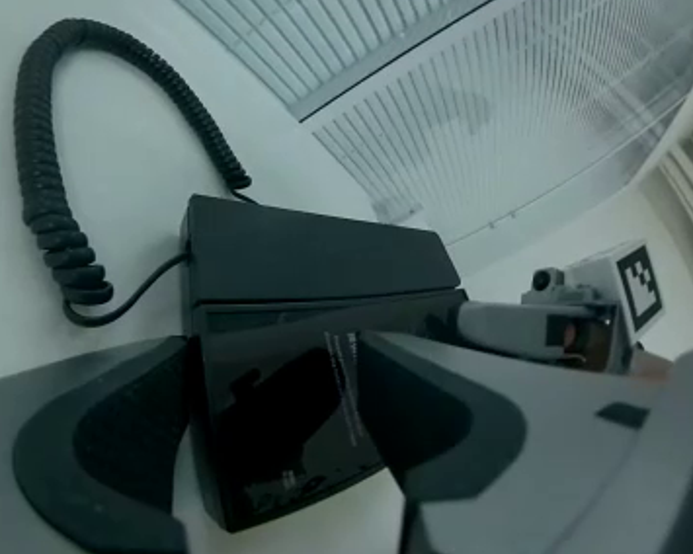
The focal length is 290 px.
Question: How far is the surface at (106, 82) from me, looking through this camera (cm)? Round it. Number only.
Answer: 10

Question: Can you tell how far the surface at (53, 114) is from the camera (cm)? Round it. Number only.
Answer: 7

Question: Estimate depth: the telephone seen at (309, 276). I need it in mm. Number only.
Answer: 127

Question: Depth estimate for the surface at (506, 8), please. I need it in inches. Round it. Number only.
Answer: 13

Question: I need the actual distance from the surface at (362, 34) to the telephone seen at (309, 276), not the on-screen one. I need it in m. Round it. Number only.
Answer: 0.41

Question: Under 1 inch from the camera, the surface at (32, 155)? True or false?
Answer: false

